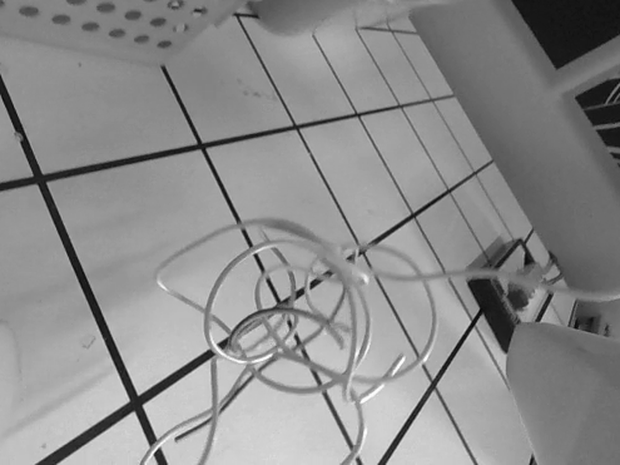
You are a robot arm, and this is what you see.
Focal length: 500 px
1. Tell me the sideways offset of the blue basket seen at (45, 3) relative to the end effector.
Roughly 93 millimeters left for the blue basket seen at (45, 3).
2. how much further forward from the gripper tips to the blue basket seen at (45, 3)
The blue basket seen at (45, 3) is 154 millimeters ahead.
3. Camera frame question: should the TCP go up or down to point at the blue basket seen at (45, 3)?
Shift up.
